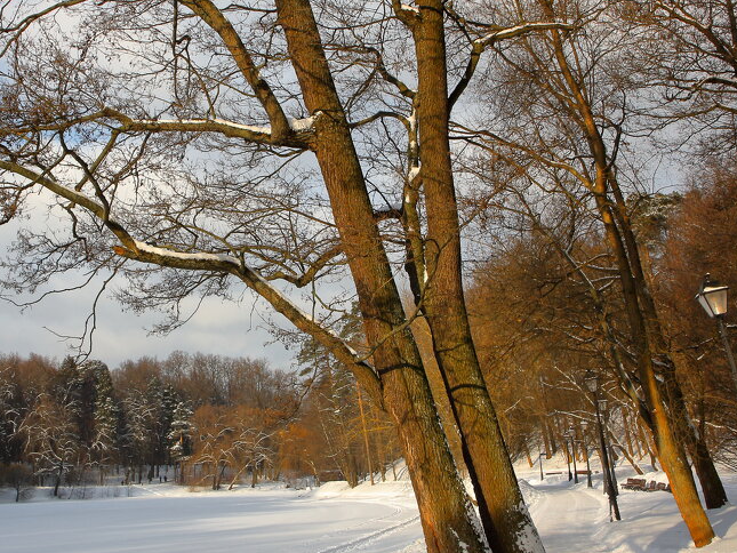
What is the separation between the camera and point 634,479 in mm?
35403

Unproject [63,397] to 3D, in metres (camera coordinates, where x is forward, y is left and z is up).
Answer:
(58.16, 26.10, -10.40)

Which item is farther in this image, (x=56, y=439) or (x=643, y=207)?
(x=56, y=439)

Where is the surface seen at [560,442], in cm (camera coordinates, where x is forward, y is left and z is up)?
(5589, -1354, -1198)

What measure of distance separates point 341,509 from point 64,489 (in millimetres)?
36977

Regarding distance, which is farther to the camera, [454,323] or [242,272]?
[454,323]

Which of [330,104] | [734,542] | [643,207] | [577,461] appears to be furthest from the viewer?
[577,461]

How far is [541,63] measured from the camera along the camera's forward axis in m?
13.2

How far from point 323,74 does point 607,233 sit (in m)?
8.75

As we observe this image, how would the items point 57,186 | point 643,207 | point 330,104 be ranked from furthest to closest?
point 643,207, point 330,104, point 57,186

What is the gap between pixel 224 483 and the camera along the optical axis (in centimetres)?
7878

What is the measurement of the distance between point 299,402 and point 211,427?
67188 millimetres

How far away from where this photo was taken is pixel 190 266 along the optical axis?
5667 millimetres

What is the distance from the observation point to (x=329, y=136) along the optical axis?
19.5ft

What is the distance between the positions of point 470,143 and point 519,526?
14.6 ft

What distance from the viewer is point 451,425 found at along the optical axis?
7.65 meters

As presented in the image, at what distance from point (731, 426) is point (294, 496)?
41233 mm

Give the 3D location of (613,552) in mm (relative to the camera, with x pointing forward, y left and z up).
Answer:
(15158, -4592, -5304)

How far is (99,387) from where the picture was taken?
75.4 meters

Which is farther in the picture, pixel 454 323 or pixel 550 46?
pixel 550 46

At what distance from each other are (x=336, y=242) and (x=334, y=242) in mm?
46

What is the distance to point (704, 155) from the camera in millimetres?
12116

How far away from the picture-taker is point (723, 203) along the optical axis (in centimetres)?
1514
